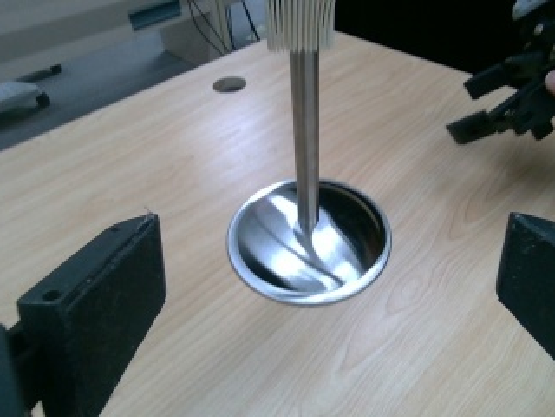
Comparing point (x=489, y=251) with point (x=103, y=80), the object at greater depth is point (x=103, y=80).
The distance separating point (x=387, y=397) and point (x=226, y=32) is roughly 173.6 cm.
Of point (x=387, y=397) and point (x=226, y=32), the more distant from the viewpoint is point (x=226, y=32).
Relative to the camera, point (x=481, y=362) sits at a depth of 25.3 cm.
